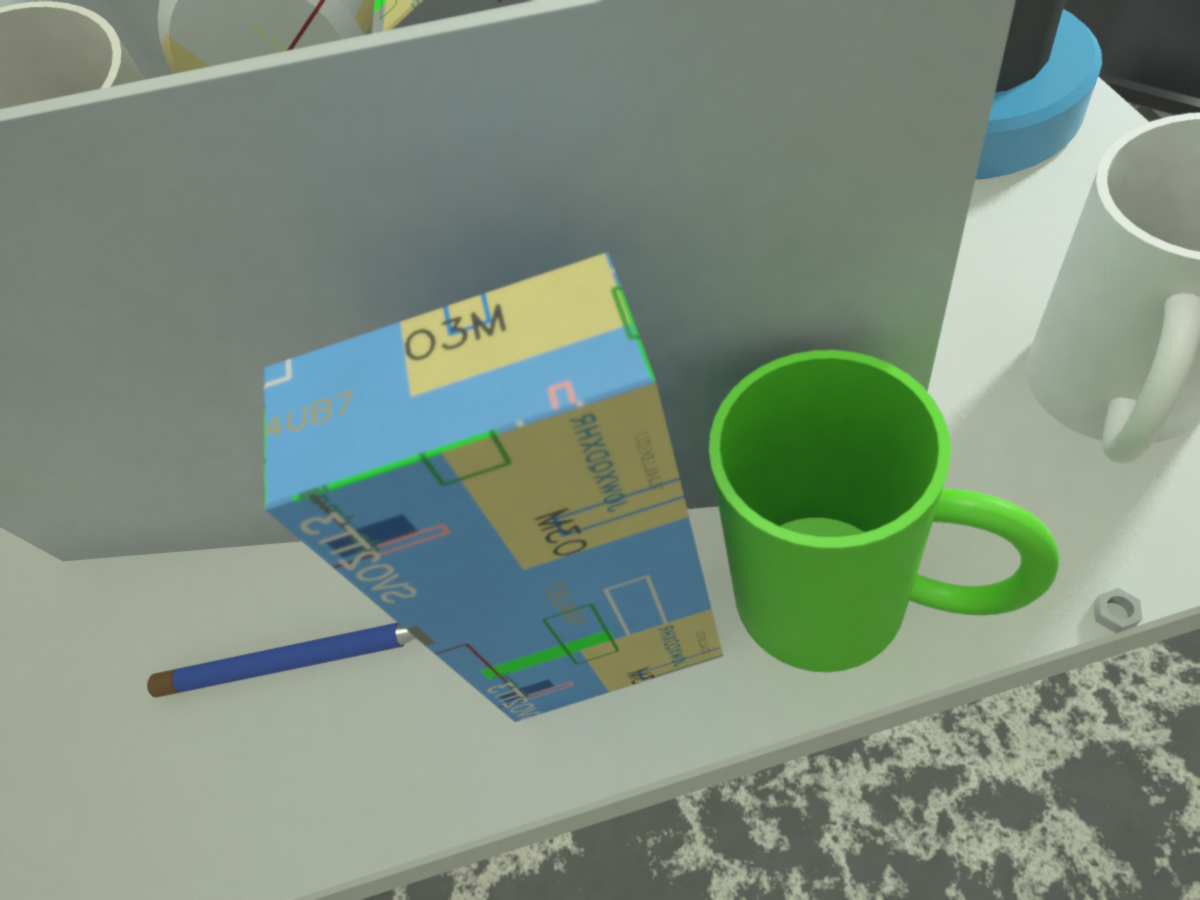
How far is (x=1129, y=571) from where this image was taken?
11.67 inches

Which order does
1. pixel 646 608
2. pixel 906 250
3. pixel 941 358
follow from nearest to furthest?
1. pixel 906 250
2. pixel 646 608
3. pixel 941 358

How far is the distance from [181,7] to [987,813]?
1183mm

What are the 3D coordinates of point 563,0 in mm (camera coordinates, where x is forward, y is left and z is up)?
(167, 7, 92)

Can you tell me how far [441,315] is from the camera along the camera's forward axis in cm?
18.5

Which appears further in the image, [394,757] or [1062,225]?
[1062,225]

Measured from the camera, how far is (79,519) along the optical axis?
36.3 cm

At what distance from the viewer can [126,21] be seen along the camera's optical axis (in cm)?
47.2

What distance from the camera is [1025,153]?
1.298 ft

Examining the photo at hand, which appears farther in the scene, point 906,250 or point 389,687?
point 389,687

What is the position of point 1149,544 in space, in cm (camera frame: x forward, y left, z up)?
(30.0, -20.3, -3.5)

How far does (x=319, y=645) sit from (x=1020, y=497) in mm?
290

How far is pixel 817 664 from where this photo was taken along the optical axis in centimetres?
29.3

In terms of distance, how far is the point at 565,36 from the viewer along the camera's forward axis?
17.0 centimetres

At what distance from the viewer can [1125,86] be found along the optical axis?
3.460 feet

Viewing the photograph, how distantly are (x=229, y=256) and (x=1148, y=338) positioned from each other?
29.3 cm

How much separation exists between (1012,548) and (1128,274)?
0.349 ft
